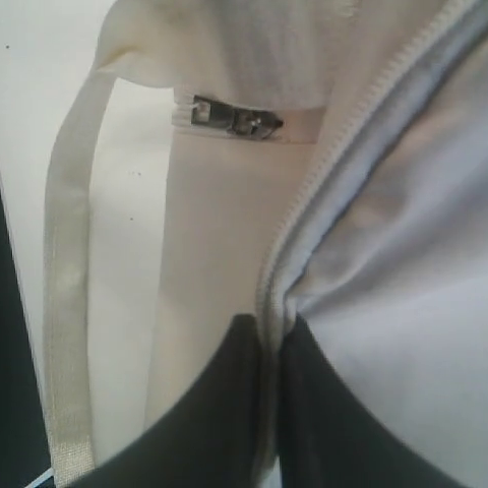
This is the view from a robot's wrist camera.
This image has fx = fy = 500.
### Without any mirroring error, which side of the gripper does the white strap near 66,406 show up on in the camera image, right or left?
left

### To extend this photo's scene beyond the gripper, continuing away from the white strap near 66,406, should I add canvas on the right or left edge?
right

